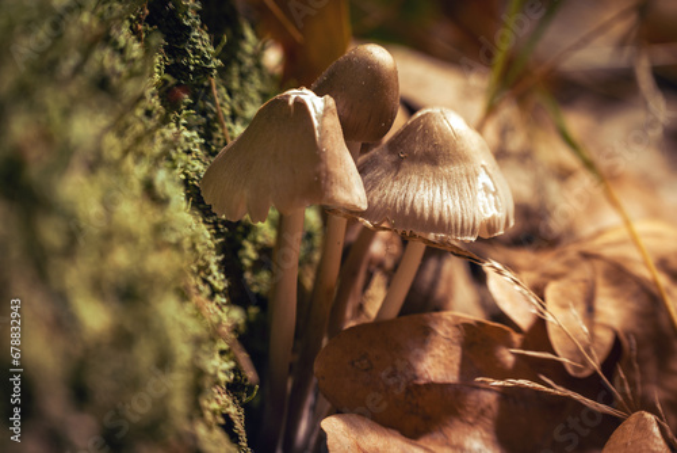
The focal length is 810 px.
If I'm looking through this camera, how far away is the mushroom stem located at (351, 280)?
16.6 cm.
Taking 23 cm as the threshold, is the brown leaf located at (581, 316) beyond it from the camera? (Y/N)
N.
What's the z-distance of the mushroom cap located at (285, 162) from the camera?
13.0 cm.
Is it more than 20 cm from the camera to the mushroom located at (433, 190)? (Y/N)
N.
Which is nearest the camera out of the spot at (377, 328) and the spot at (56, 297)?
The spot at (56, 297).
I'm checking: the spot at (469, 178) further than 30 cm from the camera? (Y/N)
N.
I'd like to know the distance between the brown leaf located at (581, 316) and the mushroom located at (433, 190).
5.3 cm.
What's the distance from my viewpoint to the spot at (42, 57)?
10.9 cm.
